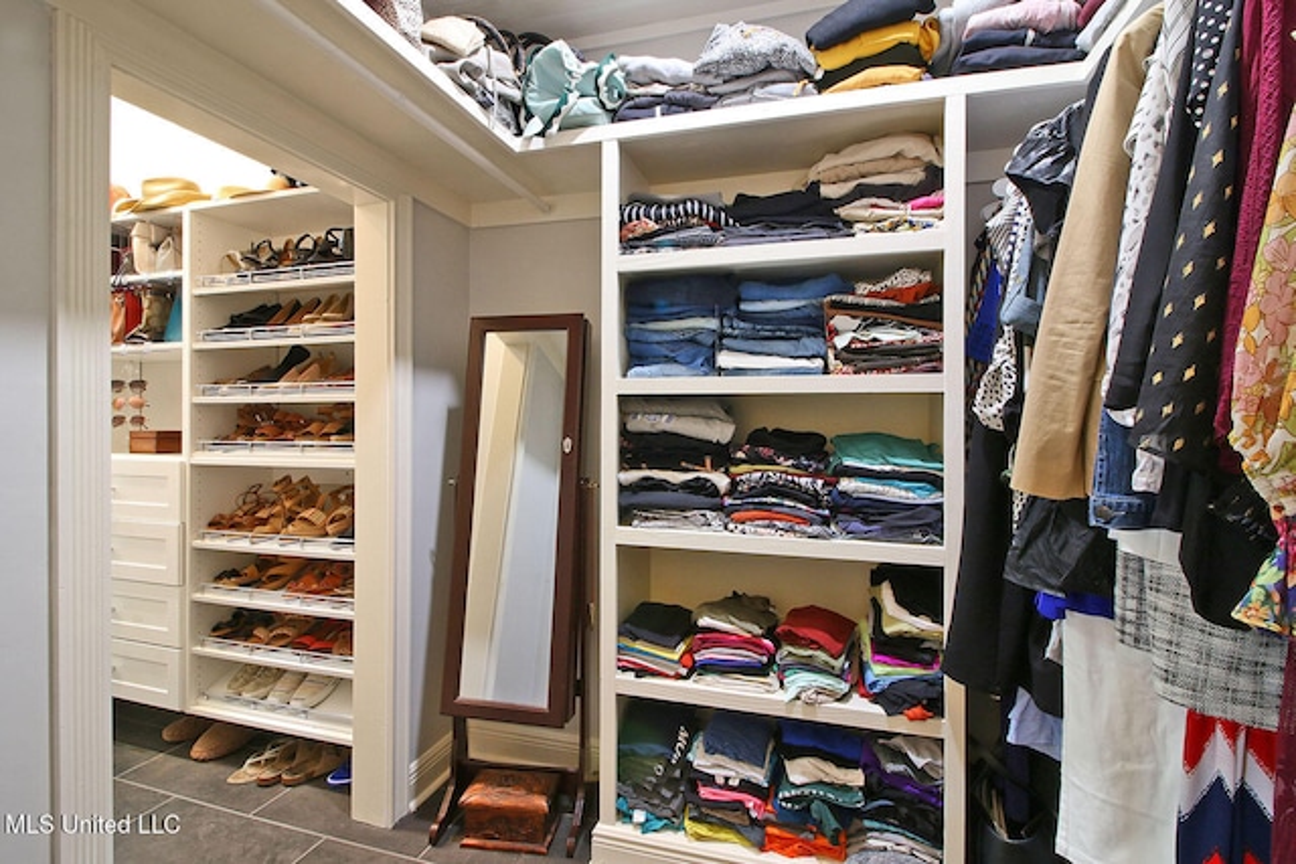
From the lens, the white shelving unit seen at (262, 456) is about 2.27 meters away.
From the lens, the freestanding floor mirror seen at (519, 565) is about 2.05 meters away.
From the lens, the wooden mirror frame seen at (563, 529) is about 1.99 meters away.
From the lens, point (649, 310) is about 1.86 meters away.
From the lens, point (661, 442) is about 1.85 meters away.
